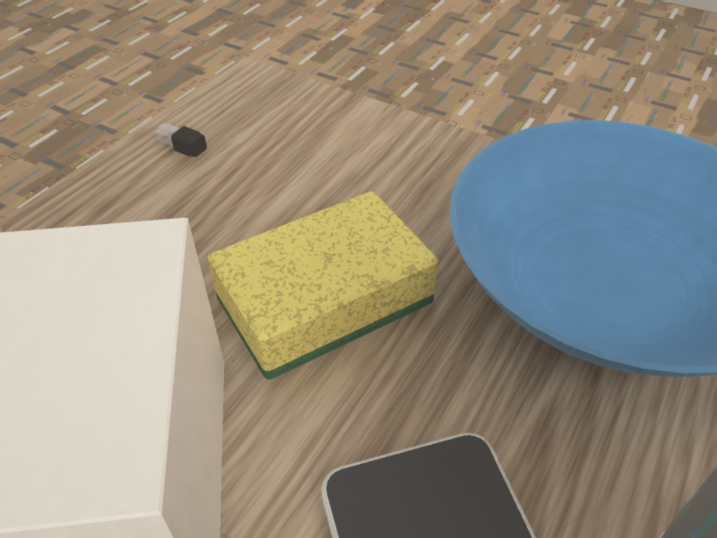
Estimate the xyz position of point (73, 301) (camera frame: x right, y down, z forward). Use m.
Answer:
(-0.096, 0.011, 0.222)

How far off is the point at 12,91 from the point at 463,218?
167.3 cm

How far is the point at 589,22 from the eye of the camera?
75.38 inches

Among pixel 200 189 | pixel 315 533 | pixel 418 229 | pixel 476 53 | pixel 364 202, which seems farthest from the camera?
pixel 476 53

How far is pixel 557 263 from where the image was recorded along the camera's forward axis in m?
0.361

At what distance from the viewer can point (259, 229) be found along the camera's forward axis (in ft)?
1.268

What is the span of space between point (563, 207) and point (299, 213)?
0.509ft

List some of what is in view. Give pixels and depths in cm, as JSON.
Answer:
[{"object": "bowl", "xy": [599, 241], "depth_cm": 37.3}]

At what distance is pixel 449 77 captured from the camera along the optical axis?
5.596ft

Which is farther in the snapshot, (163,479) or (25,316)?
(25,316)

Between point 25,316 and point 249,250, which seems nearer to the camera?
point 25,316

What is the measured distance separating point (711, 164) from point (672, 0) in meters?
1.939

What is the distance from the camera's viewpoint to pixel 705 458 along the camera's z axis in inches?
11.21

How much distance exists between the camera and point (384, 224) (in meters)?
0.341

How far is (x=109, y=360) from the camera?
20.5 centimetres

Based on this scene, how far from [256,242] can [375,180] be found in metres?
0.115

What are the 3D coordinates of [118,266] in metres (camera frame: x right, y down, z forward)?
(-0.085, -0.001, 0.233)

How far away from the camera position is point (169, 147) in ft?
1.455
